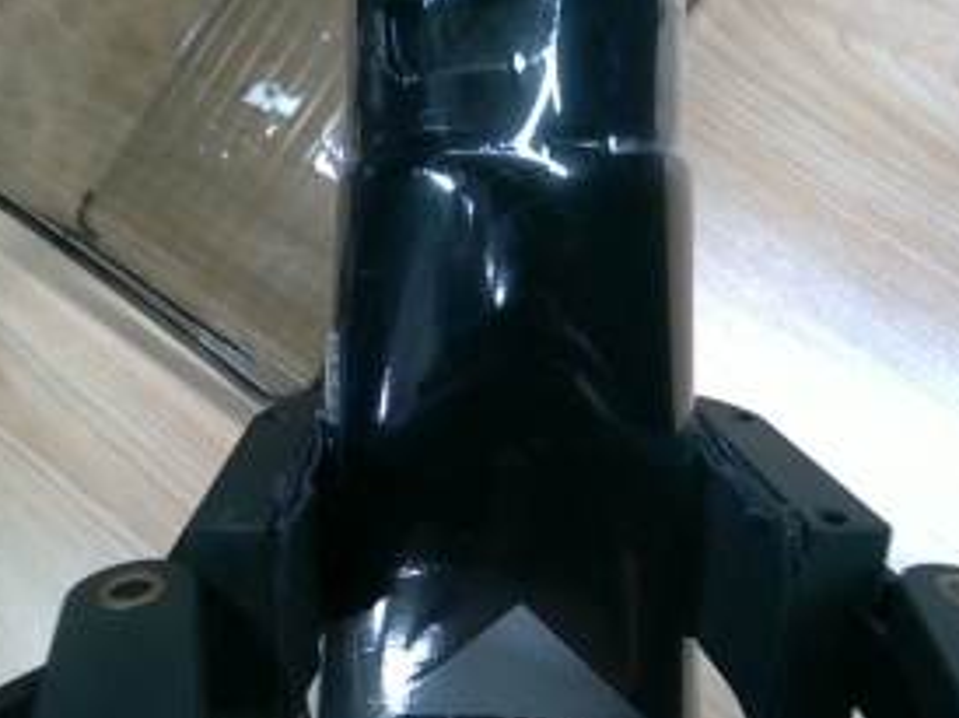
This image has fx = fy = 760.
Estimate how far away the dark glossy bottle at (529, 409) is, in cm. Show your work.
Physical span ~ 4.0 cm
Edges: (327, 409), (687, 409)
Span in the image = 687 - 327 = 360 px
Depth = focal length * physical span / span in the image = 760 * 4.0 / 360 = 8.4 cm
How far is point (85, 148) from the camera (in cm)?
25.8
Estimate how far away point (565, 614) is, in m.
0.078
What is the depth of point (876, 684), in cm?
6.9
